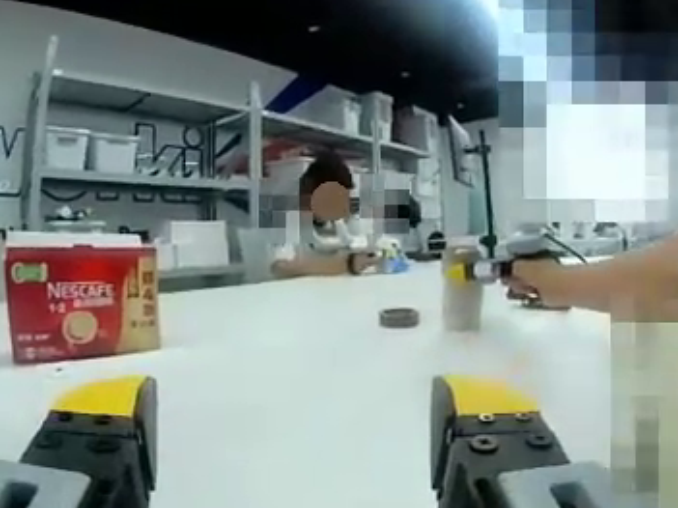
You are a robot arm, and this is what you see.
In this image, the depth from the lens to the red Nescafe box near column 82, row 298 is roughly 0.5 meters.
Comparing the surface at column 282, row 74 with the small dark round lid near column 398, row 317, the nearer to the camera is the small dark round lid near column 398, row 317.
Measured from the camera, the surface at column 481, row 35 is 3.2 meters away.
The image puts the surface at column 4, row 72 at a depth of 1.8 meters.
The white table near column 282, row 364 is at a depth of 0.6 meters.
